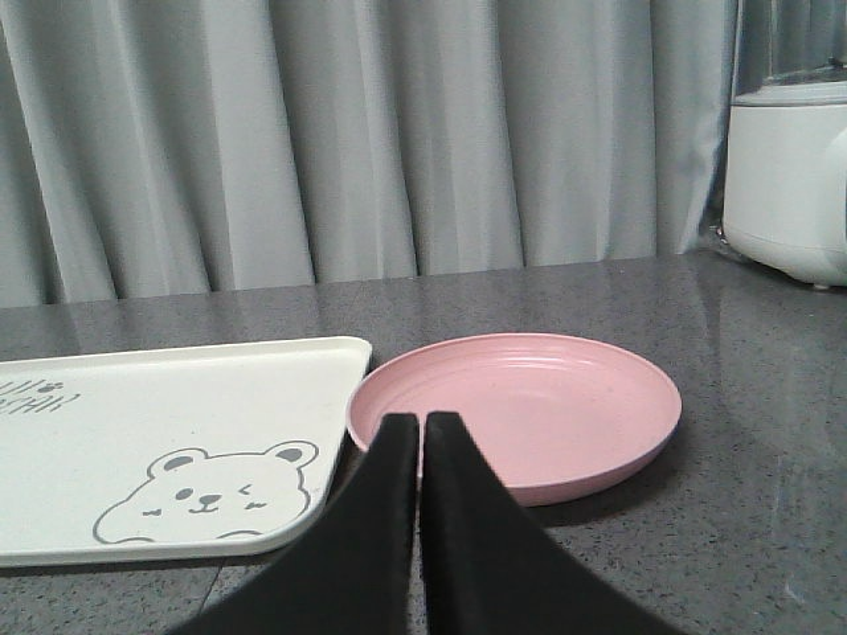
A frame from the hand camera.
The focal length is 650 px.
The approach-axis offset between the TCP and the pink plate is 255mm.
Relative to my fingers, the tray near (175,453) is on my left.
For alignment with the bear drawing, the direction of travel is left.
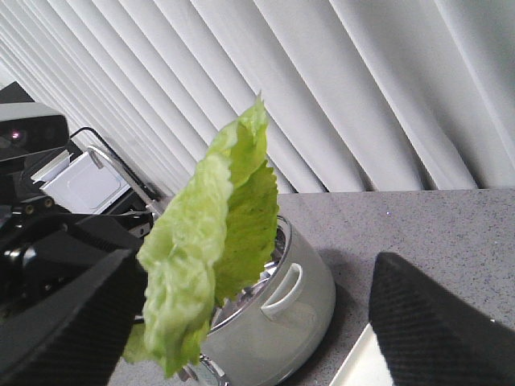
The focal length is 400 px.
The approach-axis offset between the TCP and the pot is 290mm.
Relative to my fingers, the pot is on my right.
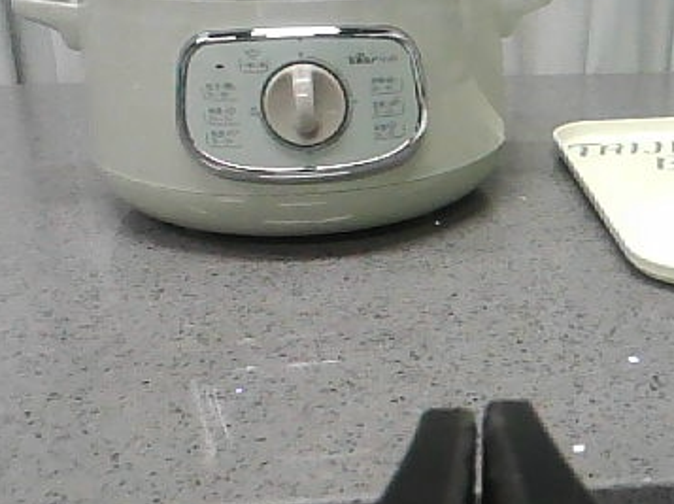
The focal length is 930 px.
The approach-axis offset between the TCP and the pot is 335mm.
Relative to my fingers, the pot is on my left.
